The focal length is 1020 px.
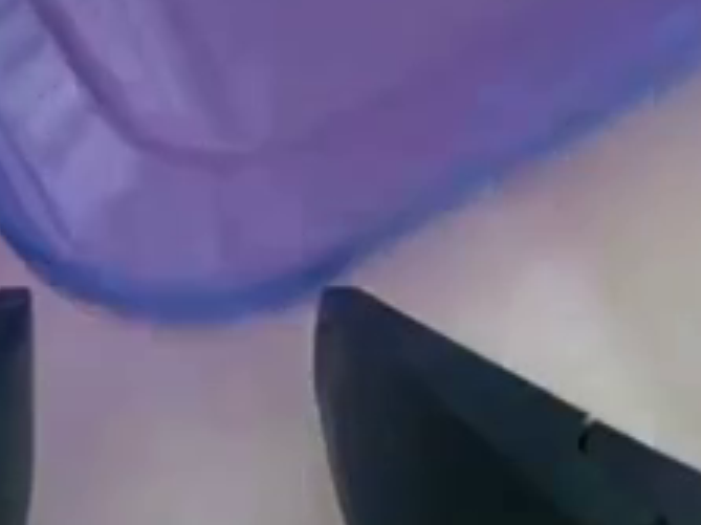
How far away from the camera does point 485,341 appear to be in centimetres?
13.0

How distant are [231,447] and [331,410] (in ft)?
0.09

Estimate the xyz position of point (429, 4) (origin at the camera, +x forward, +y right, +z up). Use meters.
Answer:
(0.151, 0.011, 0.037)

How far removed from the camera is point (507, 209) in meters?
0.14

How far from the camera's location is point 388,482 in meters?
0.09

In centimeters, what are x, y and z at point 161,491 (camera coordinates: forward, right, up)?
(12.4, -2.3, -2.8)

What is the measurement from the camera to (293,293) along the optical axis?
0.449ft

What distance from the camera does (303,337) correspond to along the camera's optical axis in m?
0.14

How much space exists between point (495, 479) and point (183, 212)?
7.6cm

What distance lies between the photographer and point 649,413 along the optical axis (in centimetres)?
12.6

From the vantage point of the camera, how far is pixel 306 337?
0.441ft

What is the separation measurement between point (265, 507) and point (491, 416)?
52 mm

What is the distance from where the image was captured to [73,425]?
0.413ft

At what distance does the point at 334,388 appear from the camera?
0.10m

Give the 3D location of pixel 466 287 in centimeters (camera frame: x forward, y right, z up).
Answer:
(13.4, 1.3, -0.3)
